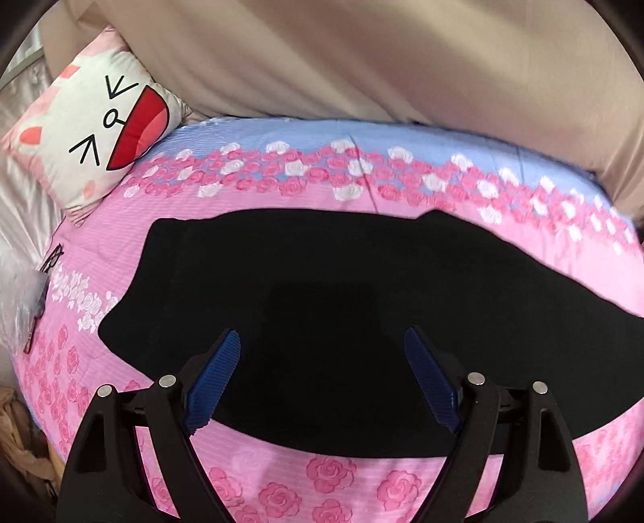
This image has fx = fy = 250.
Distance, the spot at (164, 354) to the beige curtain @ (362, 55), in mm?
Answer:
426 mm.
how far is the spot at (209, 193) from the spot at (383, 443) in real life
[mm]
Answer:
356 mm.
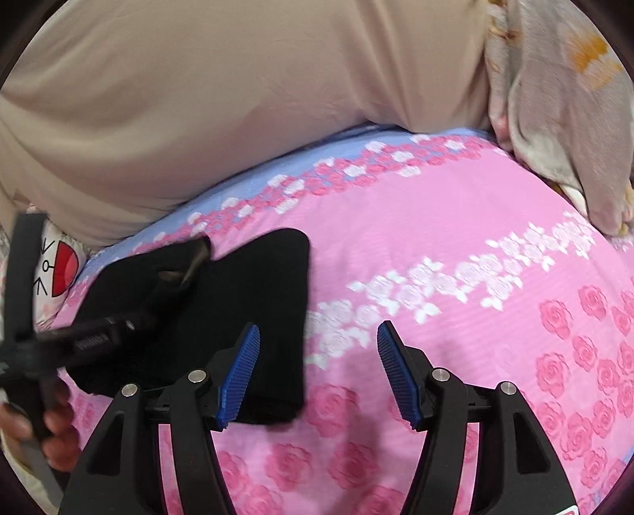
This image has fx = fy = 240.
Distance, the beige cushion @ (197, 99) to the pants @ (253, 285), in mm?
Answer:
351 mm.
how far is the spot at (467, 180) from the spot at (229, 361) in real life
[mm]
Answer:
344 mm.
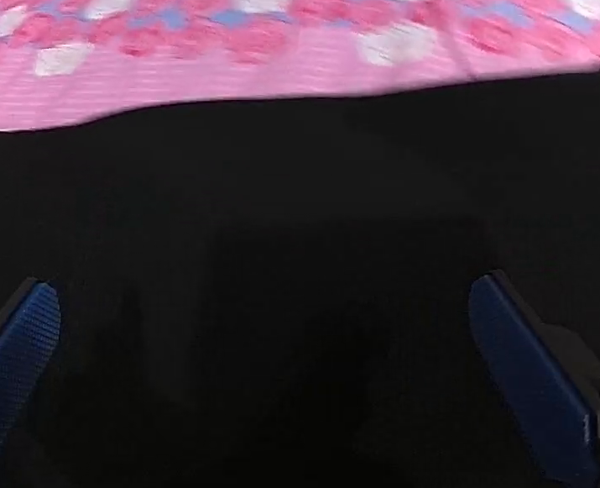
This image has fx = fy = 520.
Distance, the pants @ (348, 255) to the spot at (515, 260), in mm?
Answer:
56 mm.
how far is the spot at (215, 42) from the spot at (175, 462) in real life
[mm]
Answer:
209 mm.
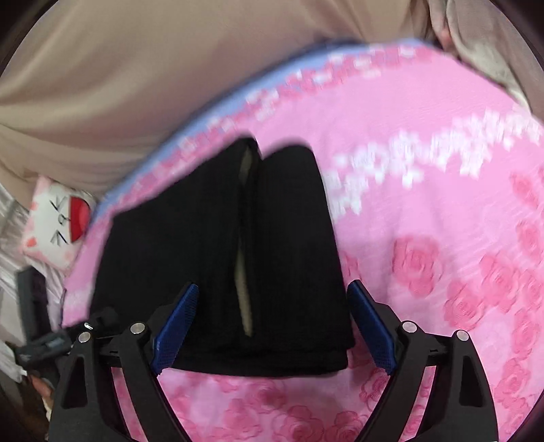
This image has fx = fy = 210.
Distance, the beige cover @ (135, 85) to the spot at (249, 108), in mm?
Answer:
258 mm.
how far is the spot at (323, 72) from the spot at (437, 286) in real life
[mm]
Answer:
369 mm.
